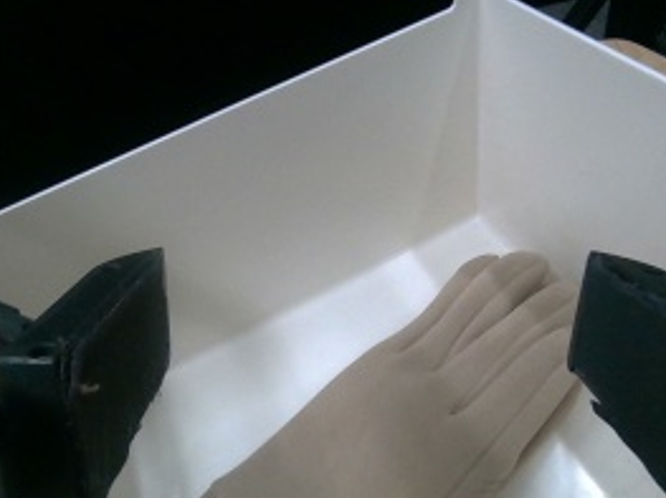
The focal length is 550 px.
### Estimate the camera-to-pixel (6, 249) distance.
8.9 inches

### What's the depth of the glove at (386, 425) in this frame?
9.3 inches

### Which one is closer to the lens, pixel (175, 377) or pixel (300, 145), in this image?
Pixel (300, 145)

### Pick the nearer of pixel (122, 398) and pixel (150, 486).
Pixel (122, 398)

